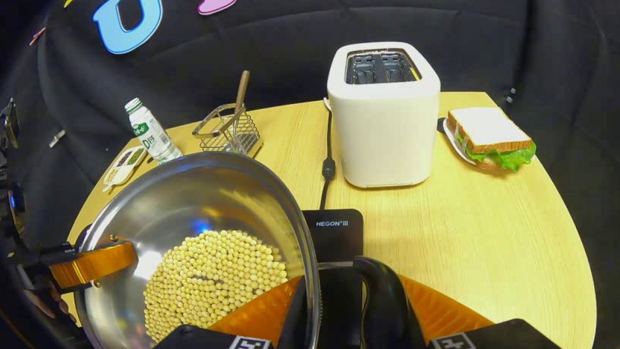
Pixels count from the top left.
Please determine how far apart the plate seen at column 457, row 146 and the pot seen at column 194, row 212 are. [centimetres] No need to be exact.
They're about 36 centimetres apart.

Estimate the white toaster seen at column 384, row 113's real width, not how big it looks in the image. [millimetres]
Roughly 110 millimetres.

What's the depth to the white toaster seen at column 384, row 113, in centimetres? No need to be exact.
I'd say 23 centimetres.

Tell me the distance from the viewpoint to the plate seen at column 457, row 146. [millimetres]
Its depth is about 341 millimetres.

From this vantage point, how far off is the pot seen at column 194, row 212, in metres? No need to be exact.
Roughly 0.21 metres.

